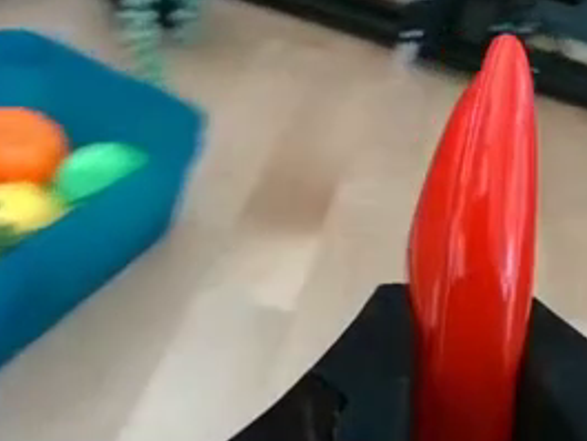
What depth does the camera see pixel x=377, y=306 at? No need to be exact. Say it as you would aloud. -> ten centimetres
Verify: pixel x=162, y=114 has smaller depth from the camera than pixel x=324, y=27. Return a boolean. -> true
At what distance from the camera does pixel x=510, y=422 appear? No need to be exact. Say it as you would aloud. -> eight centimetres
